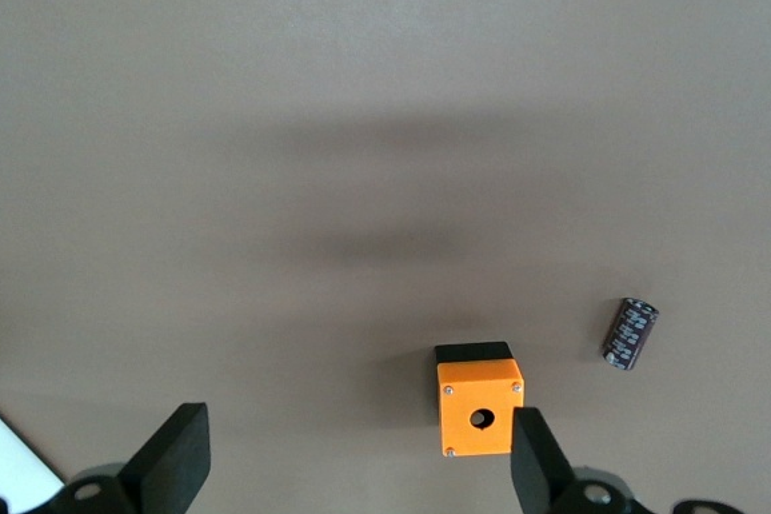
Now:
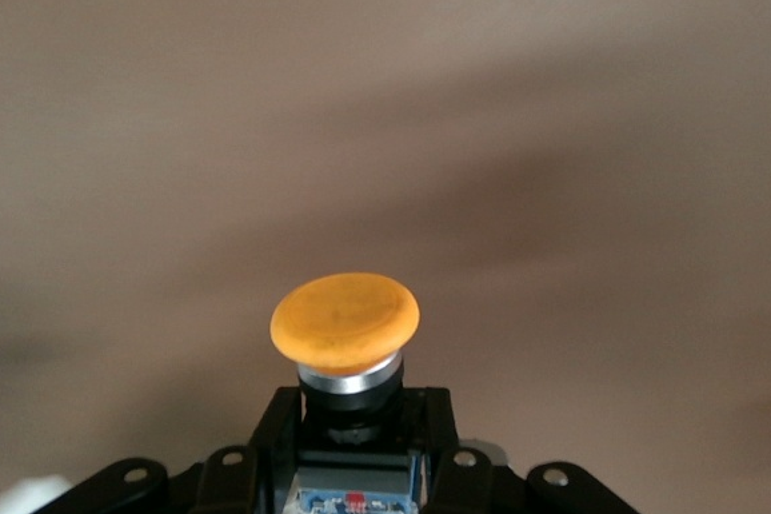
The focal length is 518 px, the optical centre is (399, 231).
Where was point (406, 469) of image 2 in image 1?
moved
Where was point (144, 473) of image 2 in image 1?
on the gripper
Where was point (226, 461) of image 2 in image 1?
on the gripper
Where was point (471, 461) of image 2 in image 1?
on the gripper
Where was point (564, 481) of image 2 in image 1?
on the gripper
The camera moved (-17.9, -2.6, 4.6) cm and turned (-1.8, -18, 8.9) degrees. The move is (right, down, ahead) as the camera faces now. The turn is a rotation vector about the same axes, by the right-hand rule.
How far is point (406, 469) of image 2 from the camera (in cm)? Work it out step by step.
Match in image 1: it moved, so can't triangulate
Depth by eye ≈ 15.3 cm
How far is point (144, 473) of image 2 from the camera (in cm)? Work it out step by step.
Match in image 1: it moves with the camera, so can't triangulate
Depth by eye ≈ 11.0 cm
